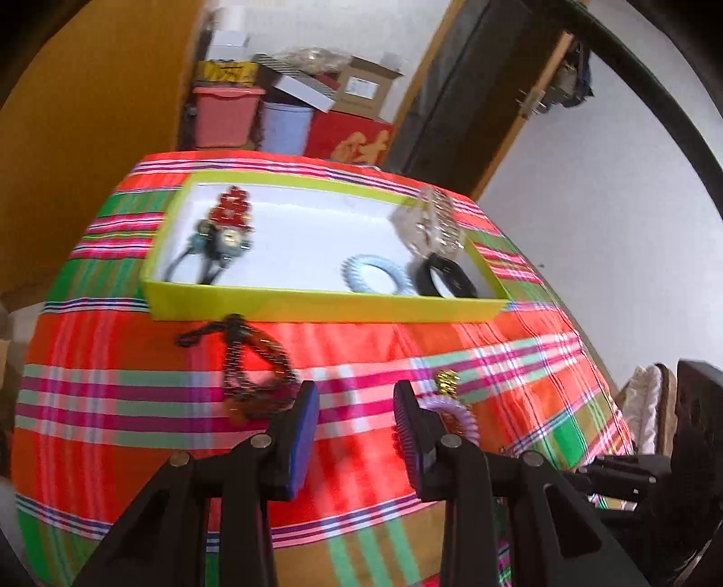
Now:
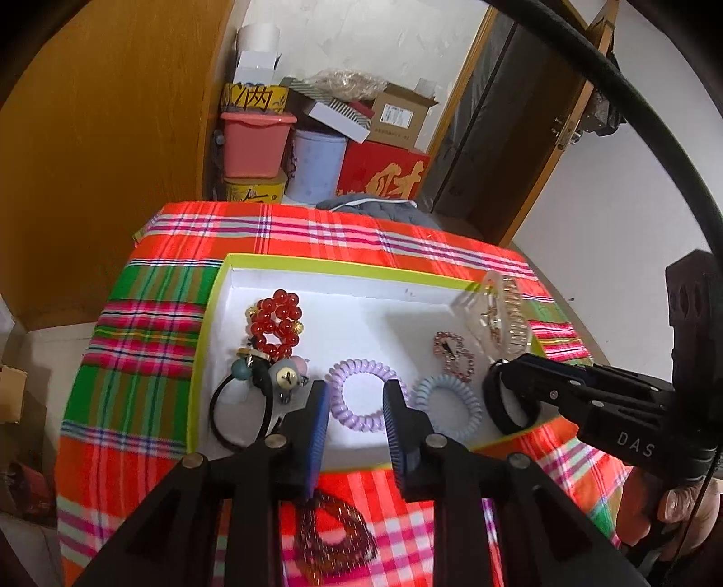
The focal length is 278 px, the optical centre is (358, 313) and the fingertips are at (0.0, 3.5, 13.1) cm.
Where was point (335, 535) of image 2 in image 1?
[260, 375]
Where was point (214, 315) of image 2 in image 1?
[178, 214]
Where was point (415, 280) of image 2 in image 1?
[355, 193]
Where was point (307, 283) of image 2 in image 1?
[259, 193]
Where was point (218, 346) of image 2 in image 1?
[180, 233]
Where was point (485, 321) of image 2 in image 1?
[421, 229]
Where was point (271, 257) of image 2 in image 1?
[229, 171]
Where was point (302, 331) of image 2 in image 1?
[252, 221]
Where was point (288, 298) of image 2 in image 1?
[240, 194]
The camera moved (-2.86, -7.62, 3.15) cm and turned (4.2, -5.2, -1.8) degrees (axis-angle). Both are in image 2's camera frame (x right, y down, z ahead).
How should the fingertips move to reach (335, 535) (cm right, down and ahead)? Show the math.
In image 1: (260, 375)
Lens distortion: too large to triangulate
Depth ≈ 11.4 cm
Right of the camera ≈ -1.2 cm
Down from the camera ≈ 12.0 cm
Offset = (right, down, depth) - fingertips = (-1.2, 12.0, 11.4) - (0.0, 3.5, 13.1) = (-1.2, 8.5, -1.7) cm
Between the fingers? no
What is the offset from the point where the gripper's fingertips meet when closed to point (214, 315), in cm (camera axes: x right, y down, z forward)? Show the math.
In image 1: (178, 214)
Lens distortion: too large to triangulate
Depth ≈ 16.3 cm
Right of the camera ≈ -9.3 cm
Down from the camera ≈ 0.1 cm
Offset = (right, down, depth) - fingertips = (-9.3, 0.1, 16.3) - (0.0, 3.5, 13.1) = (-9.3, -3.4, 3.2) cm
Between the fingers? no
